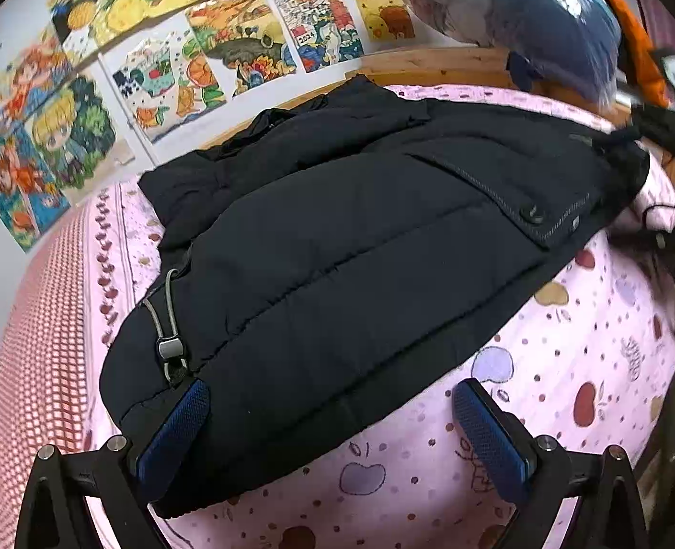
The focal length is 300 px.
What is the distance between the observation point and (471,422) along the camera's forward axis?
90 mm

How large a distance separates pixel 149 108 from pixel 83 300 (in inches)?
26.24

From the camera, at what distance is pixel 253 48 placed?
69.1cm

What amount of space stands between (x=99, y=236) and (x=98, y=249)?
0.03m

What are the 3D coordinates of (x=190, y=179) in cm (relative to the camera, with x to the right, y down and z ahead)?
(-22.9, -15.3, 41.1)

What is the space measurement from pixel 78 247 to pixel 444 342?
494 mm

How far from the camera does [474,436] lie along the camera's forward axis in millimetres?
86

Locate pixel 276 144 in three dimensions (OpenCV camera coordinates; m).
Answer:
(-0.079, -0.171, 0.358)

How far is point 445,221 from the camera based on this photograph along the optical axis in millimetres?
125

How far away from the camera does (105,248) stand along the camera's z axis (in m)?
0.34

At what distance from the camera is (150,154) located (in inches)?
27.53

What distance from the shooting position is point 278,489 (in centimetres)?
10.3

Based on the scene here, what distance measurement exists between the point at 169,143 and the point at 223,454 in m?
0.90

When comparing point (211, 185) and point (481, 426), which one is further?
point (211, 185)

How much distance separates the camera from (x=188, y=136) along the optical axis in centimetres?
74.1

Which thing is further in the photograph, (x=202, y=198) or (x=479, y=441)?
(x=202, y=198)

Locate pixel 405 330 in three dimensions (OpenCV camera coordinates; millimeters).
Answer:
(26, 21, 108)

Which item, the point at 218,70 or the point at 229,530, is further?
the point at 218,70

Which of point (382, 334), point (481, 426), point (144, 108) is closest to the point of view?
point (481, 426)

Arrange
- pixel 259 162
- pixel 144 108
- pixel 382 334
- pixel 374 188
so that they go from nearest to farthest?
1. pixel 382 334
2. pixel 374 188
3. pixel 259 162
4. pixel 144 108

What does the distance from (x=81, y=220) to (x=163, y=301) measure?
1.468 feet

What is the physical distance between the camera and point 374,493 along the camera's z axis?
9.6cm

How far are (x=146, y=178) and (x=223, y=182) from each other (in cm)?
19.9
